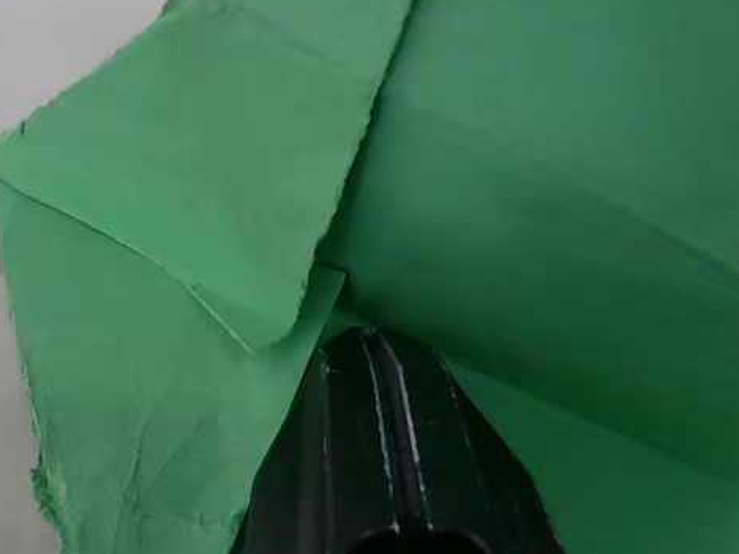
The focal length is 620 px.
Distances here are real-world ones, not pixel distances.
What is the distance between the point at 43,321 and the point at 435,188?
0.06 meters

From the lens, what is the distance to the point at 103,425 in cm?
8.1

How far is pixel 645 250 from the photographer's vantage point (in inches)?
2.82

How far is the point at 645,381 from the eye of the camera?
0.299 ft

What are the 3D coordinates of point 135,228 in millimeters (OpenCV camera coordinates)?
(-35, -7, 90)

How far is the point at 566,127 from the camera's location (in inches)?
2.68

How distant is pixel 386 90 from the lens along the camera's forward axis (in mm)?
70

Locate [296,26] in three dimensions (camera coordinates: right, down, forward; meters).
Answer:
(-0.008, -0.029, 0.072)

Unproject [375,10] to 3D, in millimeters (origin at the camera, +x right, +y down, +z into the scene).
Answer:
(0, -29, 69)

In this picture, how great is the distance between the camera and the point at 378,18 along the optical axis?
0.07 metres

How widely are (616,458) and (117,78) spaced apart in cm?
9.5

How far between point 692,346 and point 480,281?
2.8 cm

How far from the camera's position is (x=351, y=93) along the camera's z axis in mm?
72

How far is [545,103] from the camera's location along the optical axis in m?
0.07

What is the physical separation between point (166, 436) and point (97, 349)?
17 millimetres

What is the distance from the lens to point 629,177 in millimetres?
68

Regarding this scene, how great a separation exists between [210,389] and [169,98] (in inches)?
1.55
